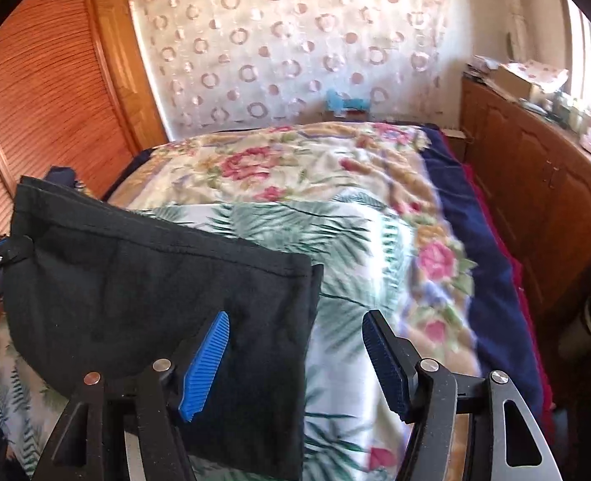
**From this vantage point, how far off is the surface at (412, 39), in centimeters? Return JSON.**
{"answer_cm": 122.0}

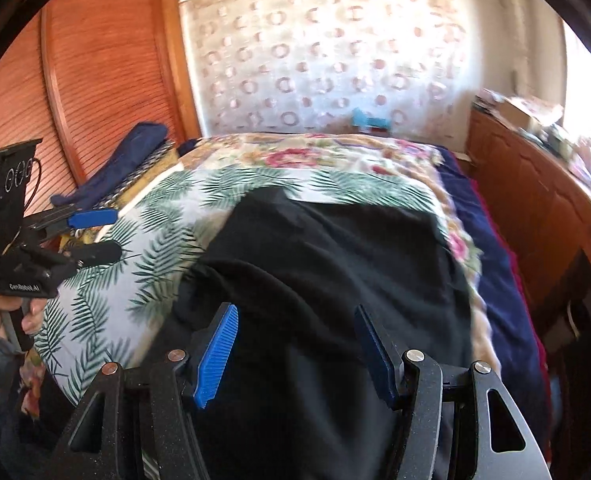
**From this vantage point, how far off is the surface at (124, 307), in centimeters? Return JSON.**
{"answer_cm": 24.0}

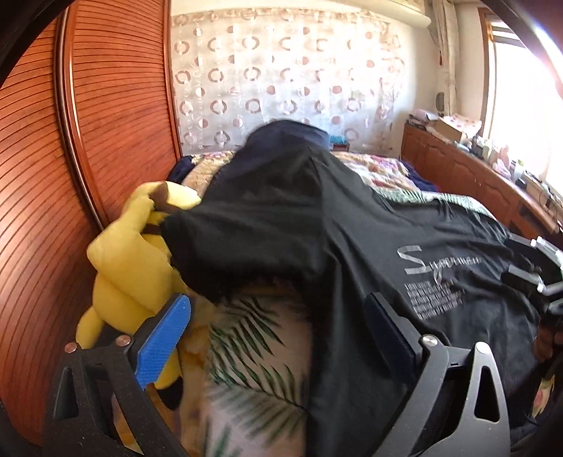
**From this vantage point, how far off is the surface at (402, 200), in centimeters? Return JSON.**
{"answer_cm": 39.2}

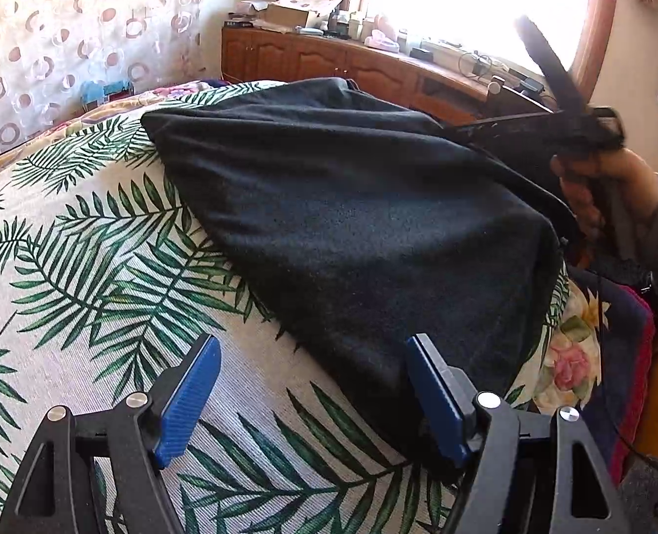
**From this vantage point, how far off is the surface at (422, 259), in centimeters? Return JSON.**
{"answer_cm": 16.2}

